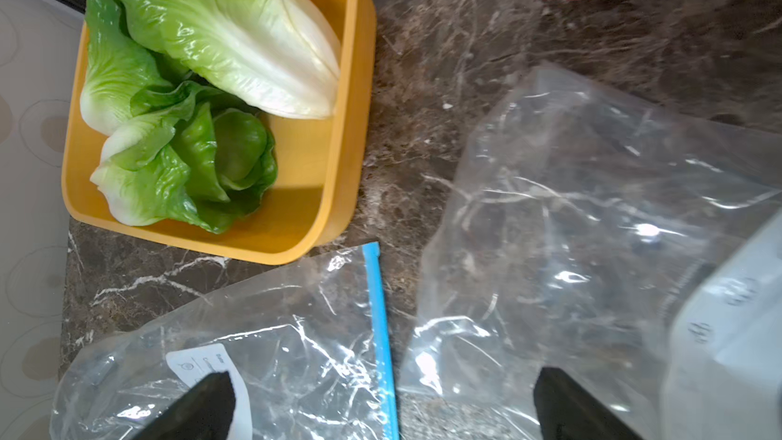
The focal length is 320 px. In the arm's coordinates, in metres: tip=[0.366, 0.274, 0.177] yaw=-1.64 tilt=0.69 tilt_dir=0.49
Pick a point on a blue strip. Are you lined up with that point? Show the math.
Blue strip: at (371, 249)
Going straight down, the gripper lands at: (470, 299)
Offset right in the image: about -0.082 m
Offset up in the image: about 0.035 m
Image right, in the arm's axes = (cos(yaw), sin(yaw)) = (cos(-1.64), sin(-1.64)) = (-0.069, -0.998)
Image up, in the arm's axes = (-sin(yaw), cos(yaw)) = (0.998, -0.069)
Move = offset right * image right + offset up * image up = -0.082 * (-0.069, -0.998) + 0.035 * (0.998, -0.069) = (0.041, 0.079) m
Goal = tip + move = (0.366, 0.274) + (0.041, 0.079) = (0.407, 0.353) m
Distance to move = sqrt(0.041^2 + 0.079^2) = 0.089 m
Lined up (within 0.02 m)? 0.089 >= 0.02, so no
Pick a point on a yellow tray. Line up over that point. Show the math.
Yellow tray: at (302, 216)
Going straight down, the gripper lands at: (470, 299)
Offset right in the image: about -0.154 m
Offset up in the image: about 0.065 m
Image right, in the arm's axes = (cos(yaw), sin(yaw)) = (cos(-1.64), sin(-1.64)) = (-0.069, -0.998)
Image up, in the arm's axes = (-sin(yaw), cos(yaw)) = (0.998, -0.069)
Move = offset right * image right + offset up * image up = -0.154 * (-0.069, -0.998) + 0.065 * (0.998, -0.069) = (0.075, 0.149) m
Goal = tip + move = (0.366, 0.274) + (0.075, 0.149) = (0.441, 0.423) m
Distance to move = sqrt(0.075^2 + 0.149^2) = 0.167 m
Lined up before the move (within 0.02 m)? 0.167 >= 0.02, so no
